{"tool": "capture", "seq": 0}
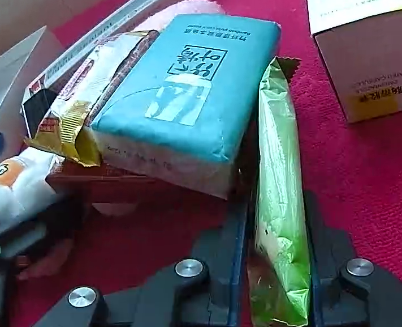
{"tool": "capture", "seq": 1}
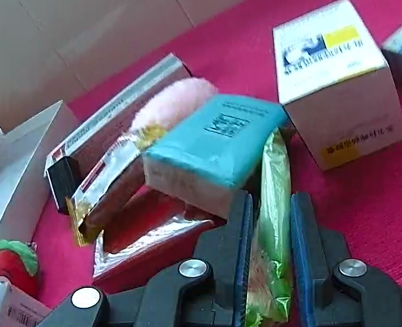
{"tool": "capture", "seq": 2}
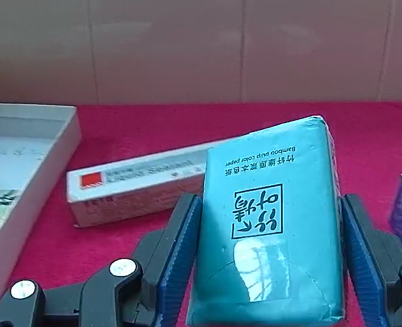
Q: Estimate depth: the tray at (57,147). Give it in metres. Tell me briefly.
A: About 0.333m from the camera.
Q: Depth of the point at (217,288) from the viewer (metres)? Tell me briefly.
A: 0.098m or so.
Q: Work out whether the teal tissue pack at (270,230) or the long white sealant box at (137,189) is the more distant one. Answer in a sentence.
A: The more distant is the long white sealant box.
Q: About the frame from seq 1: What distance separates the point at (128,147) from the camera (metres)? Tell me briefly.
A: About 0.190m from the camera.
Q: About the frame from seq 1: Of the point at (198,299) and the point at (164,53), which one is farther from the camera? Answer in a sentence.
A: The point at (164,53) is the farther one.
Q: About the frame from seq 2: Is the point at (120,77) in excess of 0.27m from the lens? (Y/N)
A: Y
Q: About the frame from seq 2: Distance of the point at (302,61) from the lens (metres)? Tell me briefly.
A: Maybe 0.438m.
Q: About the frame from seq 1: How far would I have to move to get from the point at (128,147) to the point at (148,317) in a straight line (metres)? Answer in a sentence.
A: They're about 0.133m apart.
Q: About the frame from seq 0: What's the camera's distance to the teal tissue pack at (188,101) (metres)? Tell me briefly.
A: 0.109m or so.
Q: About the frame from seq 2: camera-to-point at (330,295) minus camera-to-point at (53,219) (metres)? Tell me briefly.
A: Just about -0.217m.
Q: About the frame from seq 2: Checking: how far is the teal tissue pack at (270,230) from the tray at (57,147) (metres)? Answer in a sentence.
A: The distance is about 0.289m.
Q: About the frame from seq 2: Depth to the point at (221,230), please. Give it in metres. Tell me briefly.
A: Depth: 0.108m.
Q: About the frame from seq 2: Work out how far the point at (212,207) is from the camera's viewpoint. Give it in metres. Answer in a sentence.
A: It's roughly 0.115m from the lens.
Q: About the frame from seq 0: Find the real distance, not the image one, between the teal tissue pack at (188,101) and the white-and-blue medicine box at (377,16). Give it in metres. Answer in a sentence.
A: I'd say 0.068m.
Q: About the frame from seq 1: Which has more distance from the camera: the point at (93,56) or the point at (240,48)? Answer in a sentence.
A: That's the point at (93,56).
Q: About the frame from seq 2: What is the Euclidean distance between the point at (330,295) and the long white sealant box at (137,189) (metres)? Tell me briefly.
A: ~0.221m
